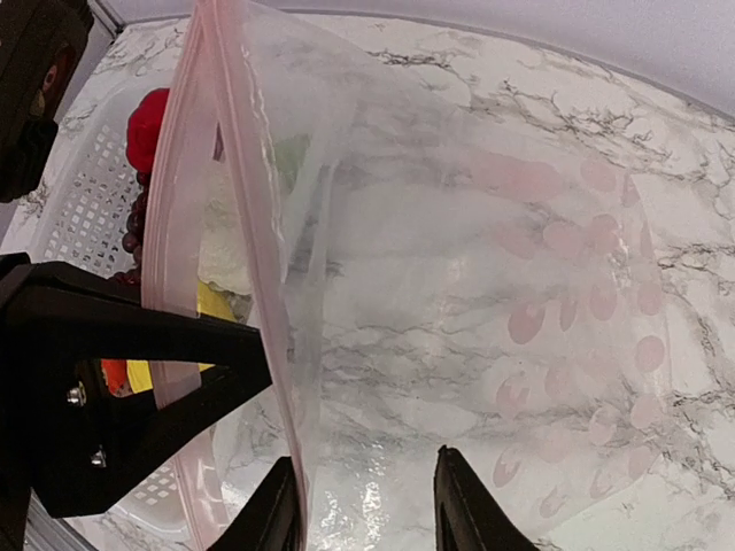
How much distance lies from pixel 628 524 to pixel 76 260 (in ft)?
1.858

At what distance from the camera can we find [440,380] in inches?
11.78

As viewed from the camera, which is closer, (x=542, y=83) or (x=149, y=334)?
(x=149, y=334)

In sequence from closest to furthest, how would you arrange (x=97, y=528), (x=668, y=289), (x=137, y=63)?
(x=668, y=289) → (x=97, y=528) → (x=137, y=63)

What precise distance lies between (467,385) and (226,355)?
231mm

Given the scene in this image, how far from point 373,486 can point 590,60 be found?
49.3 cm

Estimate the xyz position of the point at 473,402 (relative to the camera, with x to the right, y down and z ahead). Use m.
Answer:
(0.090, 0.101, 0.289)

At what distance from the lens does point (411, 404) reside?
0.298 metres

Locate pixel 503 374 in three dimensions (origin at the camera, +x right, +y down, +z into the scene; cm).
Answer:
(11.4, 8.1, 29.0)

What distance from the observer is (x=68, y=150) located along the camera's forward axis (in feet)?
1.518

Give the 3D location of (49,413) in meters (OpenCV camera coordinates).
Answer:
(-0.077, 0.035, 0.074)

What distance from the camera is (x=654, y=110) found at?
0.329m

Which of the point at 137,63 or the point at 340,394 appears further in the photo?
the point at 137,63

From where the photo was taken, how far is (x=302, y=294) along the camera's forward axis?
0.332 metres

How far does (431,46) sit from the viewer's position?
1.291 ft

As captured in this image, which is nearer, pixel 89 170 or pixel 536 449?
pixel 536 449

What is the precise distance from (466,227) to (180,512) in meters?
0.309

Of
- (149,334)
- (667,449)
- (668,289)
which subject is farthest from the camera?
(668,289)

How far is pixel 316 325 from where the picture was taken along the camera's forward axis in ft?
1.071

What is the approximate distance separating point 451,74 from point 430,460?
373 millimetres

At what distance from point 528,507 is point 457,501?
24.9cm

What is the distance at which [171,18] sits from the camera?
19.93 inches

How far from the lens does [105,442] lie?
0.297 ft
